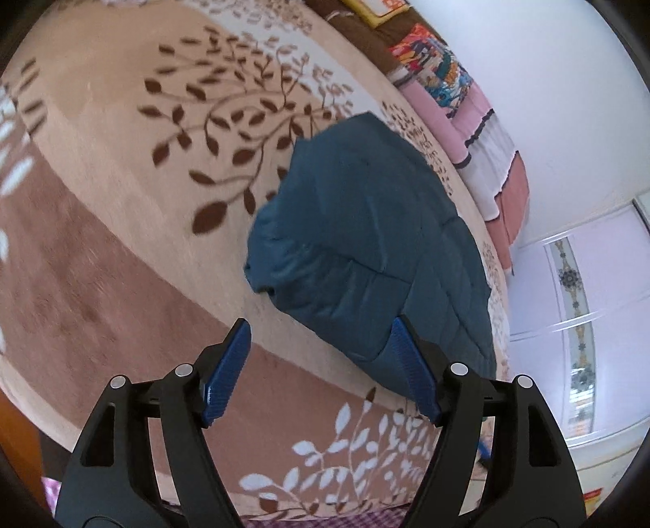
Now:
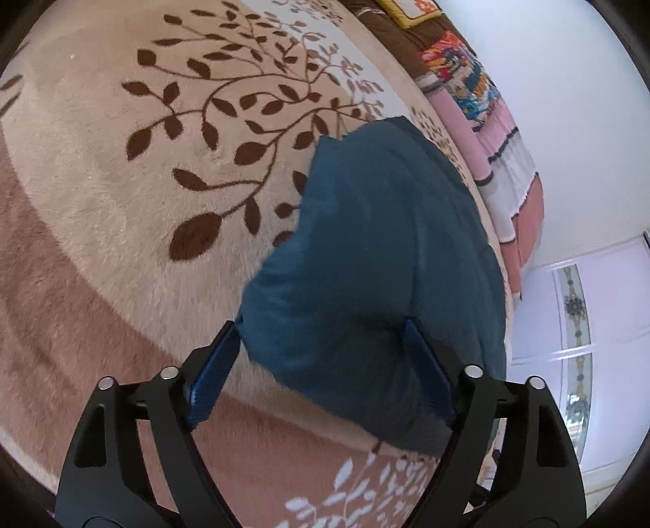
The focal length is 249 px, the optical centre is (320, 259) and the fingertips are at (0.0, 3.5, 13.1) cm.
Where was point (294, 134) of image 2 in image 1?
[276, 139]
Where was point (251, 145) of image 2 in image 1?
[243, 150]
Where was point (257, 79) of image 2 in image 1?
[242, 97]
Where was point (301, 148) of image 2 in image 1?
[282, 148]
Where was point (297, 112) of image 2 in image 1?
[277, 120]
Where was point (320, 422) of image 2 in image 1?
[317, 363]
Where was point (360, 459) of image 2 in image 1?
[357, 406]
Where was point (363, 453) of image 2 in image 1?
[359, 400]
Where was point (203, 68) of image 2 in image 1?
[199, 92]
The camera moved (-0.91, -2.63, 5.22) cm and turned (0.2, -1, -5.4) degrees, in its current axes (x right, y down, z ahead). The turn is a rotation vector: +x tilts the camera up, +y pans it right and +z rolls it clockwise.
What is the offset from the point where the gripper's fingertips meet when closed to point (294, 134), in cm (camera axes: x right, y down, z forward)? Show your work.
Same point in image 1: (276, 139)
Lens distortion: small
With the camera's turn undone = (276, 139) rotated by (-0.2, 1, 5.4) degrees = (292, 137)
Parallax in y = 137 - 134 = 3 px, too small to triangulate
Estimated depth ≈ 19.1 cm
Right of the camera ≈ -2.2 cm
Down from the camera ≈ -10.6 cm
Offset = (right, down, depth) - fingertips = (-2.2, -10.6, 19.1) - (0.0, 3.5, 13.1) = (-2.2, -14.1, 6.0) cm
Between the fingers? no
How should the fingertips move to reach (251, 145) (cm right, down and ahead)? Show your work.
Same point in image 1: (243, 150)
Lens distortion: too large to triangulate
Estimated depth ≈ 16.0 cm
Right of the camera ≈ -5.0 cm
Down from the camera ≈ -8.2 cm
Offset = (right, down, depth) - fingertips = (-5.0, -8.2, 16.0) - (0.0, 3.5, 13.1) = (-5.0, -11.7, 2.9) cm
Between the fingers? no
